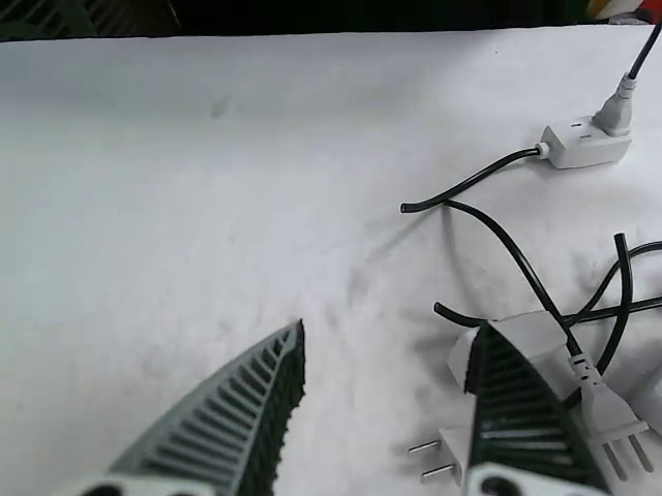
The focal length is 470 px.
From the camera, how far is pixel x=446, y=231 (inches)? Round it. 10 inches
Need depth of pixel x=345, y=164 from the camera. I need it in inches. Round it. 11 inches
Is pixel x=216, y=163 more distant from the camera than 7 inches? True or false? true
Is pixel x=318, y=320 set back farther from the camera than pixel x=188, y=185? True or false? false
